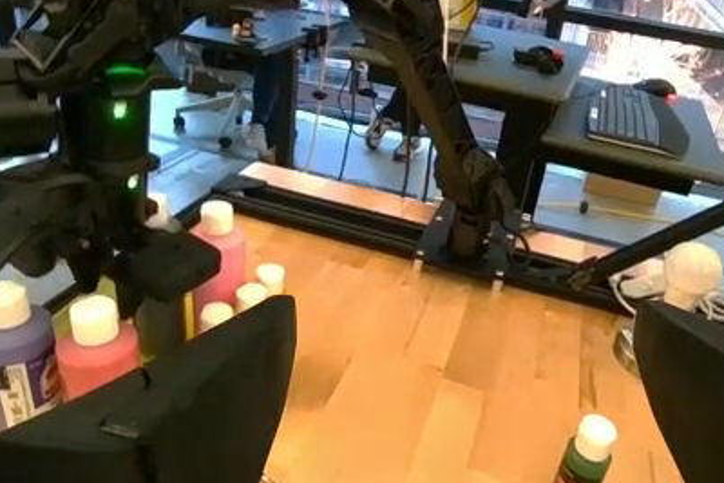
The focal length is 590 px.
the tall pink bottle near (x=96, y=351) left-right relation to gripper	left
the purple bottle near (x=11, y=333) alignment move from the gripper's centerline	left 272 millimeters, down 144 millimeters
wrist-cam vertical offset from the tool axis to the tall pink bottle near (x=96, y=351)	down 152 millimeters
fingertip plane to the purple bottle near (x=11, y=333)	235 millimeters
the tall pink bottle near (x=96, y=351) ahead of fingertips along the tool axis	227 millimeters
